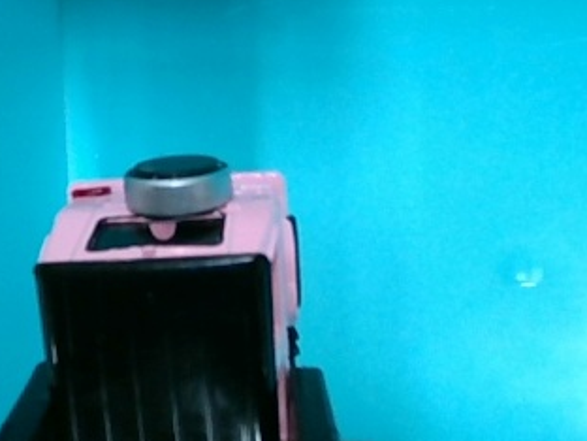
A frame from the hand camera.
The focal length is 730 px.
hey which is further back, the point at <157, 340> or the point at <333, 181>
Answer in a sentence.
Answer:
Between the point at <157, 340> and the point at <333, 181>, the one lying at greater depth is the point at <333, 181>.
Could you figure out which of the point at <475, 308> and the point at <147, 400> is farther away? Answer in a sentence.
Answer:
Of the point at <475, 308> and the point at <147, 400>, the one with the larger depth is the point at <475, 308>.
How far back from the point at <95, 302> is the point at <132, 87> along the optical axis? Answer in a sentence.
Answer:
The camera's distance to the point at <132, 87> is greater than its distance to the point at <95, 302> by 10.7 cm.
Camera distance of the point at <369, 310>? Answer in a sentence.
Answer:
The distance from the camera to the point at <369, 310> is 25.5 cm.
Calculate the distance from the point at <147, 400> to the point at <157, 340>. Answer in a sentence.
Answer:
From the point at <147, 400> to the point at <157, 340> it is 1.3 cm.
